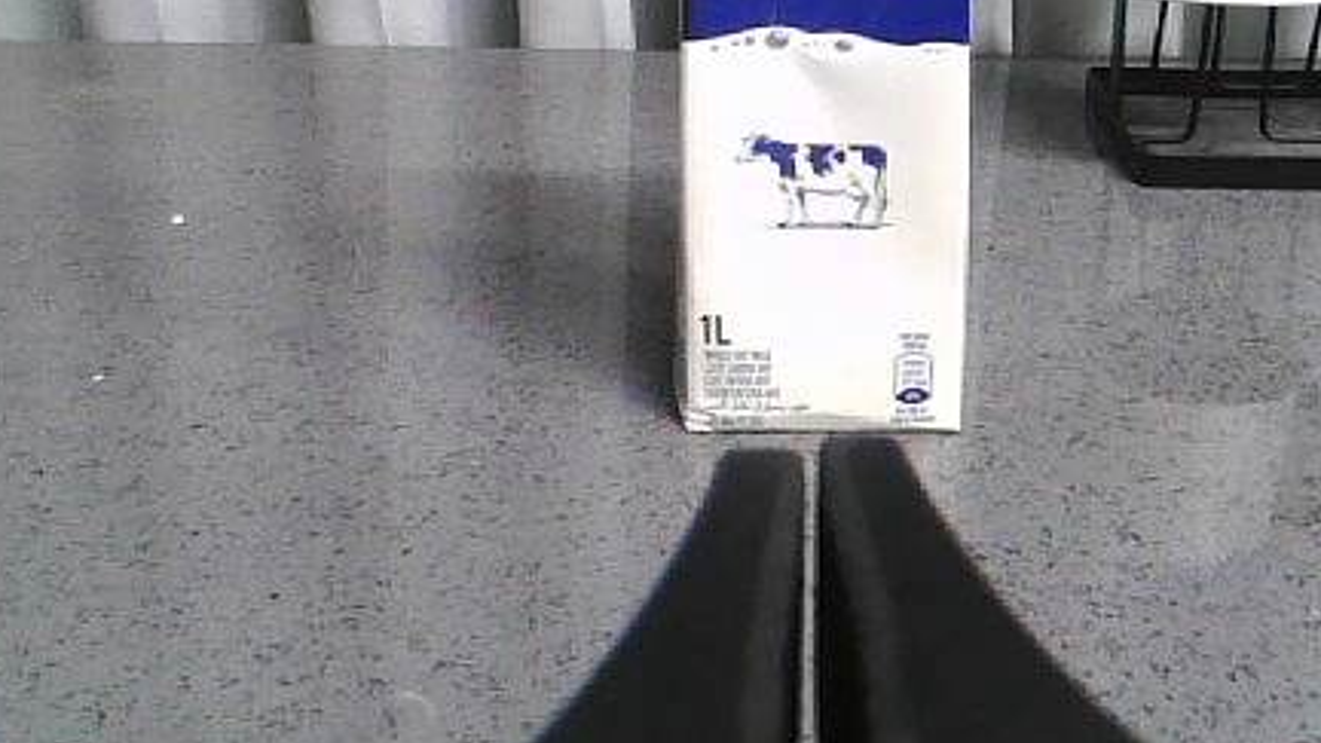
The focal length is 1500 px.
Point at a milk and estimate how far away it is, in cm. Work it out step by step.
Position in the image: (824, 56)
Edges: (683, 31), (968, 34)
Apparent span = sqrt((968 - 683)^2 + (34 - 31)^2) = 285 px
Physical span ≈ 7.0 cm
Depth = focal length * physical span / apparent span = 1500 * 7.0 / 285 = 36.8 cm
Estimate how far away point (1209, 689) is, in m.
0.308
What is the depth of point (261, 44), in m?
0.777
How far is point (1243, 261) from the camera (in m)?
0.526
